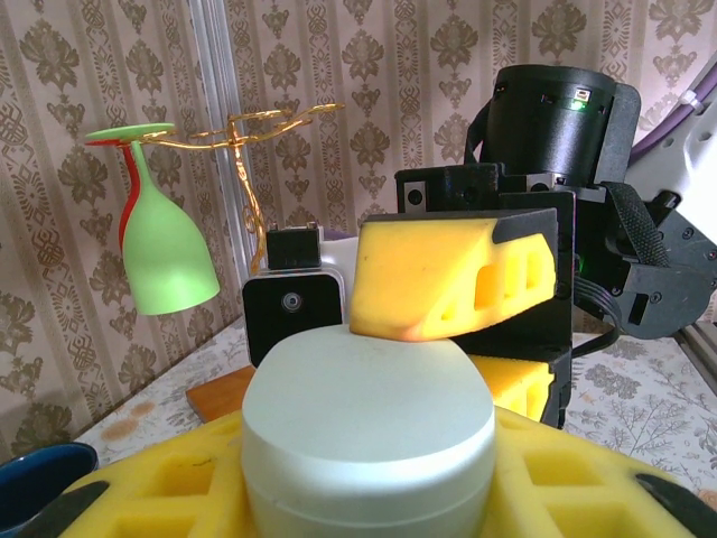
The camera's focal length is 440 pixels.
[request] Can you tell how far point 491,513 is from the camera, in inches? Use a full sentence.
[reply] The camera sees point 491,513 at a depth of 2.4 in.
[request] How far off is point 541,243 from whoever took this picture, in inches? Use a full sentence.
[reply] The distance from the camera to point 541,243 is 4.5 in.
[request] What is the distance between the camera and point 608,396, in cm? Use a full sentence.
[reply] The z-distance from the camera to point 608,396 is 50.0 cm.
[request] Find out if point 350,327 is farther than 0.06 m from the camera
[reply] yes
